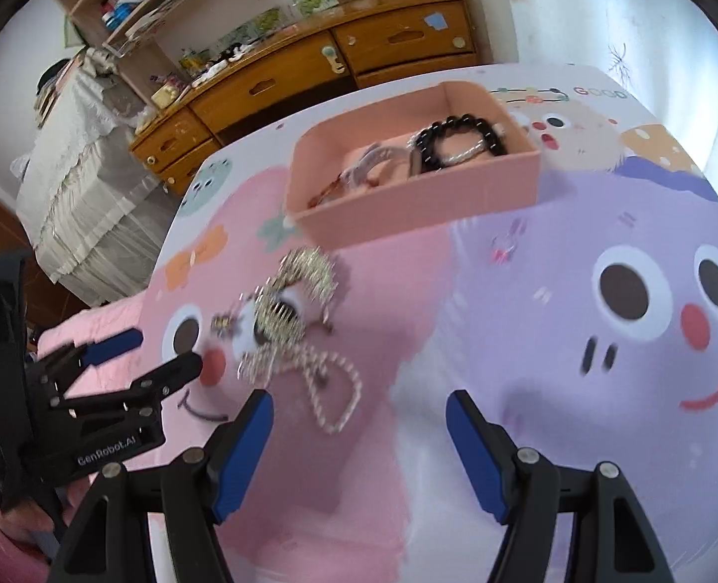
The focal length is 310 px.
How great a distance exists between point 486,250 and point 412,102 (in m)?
0.161

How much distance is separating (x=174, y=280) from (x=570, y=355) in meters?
0.381

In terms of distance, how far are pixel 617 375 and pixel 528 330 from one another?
0.209 feet

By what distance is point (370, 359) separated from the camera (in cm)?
18.1

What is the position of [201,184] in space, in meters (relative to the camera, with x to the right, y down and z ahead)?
(-0.241, -0.170, 0.406)

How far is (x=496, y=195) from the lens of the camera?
18.2 centimetres

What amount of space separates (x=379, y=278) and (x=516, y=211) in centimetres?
11.1

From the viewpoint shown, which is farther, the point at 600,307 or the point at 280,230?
the point at 280,230

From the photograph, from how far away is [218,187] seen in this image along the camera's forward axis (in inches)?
14.64

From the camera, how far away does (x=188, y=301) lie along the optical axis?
28.0 cm

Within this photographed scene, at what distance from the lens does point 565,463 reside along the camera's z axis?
11.2cm

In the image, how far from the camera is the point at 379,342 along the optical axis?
18.4cm

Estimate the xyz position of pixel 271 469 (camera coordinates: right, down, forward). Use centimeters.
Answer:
(-5.8, 11.6, 16.9)

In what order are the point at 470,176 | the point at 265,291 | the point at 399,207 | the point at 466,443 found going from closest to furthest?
the point at 466,443 < the point at 470,176 < the point at 399,207 < the point at 265,291

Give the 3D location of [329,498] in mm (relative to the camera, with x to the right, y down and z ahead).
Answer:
(-17, 121, 148)

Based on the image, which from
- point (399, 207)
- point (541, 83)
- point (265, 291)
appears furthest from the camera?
point (541, 83)

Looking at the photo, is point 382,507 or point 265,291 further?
point 265,291

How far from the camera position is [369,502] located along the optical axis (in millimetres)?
140

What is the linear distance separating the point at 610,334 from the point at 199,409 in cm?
30.0

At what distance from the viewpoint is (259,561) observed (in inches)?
5.39

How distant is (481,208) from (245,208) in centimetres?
24.6

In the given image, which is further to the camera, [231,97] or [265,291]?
[231,97]

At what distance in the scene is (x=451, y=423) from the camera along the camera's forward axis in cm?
10.3
